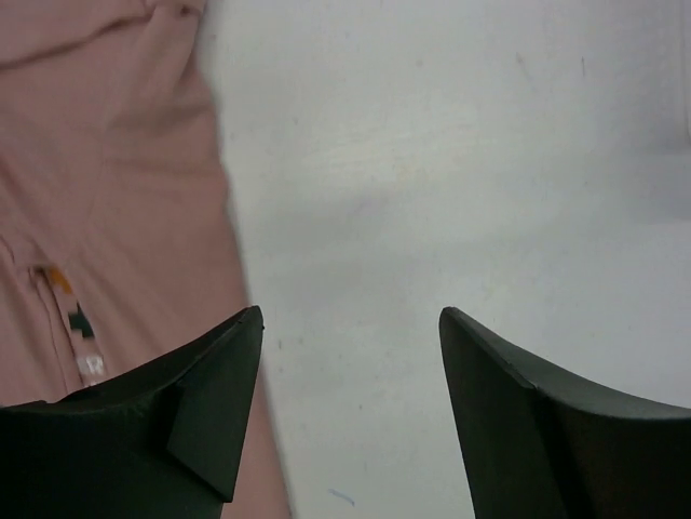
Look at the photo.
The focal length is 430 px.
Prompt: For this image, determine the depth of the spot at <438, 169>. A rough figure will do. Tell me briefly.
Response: Maybe 290 mm.

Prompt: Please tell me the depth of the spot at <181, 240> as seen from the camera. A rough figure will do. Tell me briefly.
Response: 291 mm.

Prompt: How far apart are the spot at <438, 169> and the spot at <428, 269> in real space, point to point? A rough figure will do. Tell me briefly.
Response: Approximately 70 mm.

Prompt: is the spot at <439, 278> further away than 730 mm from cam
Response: no

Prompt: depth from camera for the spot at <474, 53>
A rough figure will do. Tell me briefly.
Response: I'd estimate 277 mm.

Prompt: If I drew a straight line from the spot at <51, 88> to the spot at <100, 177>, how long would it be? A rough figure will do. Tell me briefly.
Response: About 60 mm apart.

